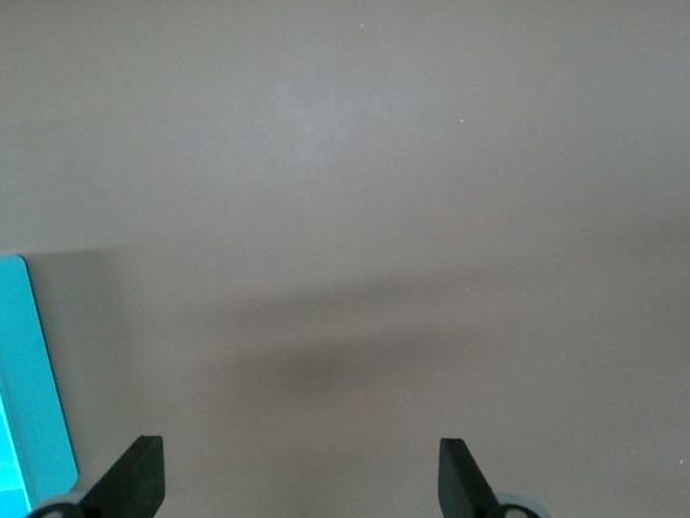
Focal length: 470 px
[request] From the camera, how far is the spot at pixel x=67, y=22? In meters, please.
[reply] Its depth is about 0.511 meters.
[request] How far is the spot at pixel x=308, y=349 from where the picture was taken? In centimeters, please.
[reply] It's about 57.5 centimeters away.
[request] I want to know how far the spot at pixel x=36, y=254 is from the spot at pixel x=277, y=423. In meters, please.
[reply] I get 0.360 meters.
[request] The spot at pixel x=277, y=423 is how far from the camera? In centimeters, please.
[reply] It's about 58.9 centimeters away.
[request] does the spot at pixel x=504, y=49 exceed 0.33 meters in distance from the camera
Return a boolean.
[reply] True
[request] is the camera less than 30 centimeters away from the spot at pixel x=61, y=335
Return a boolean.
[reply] False
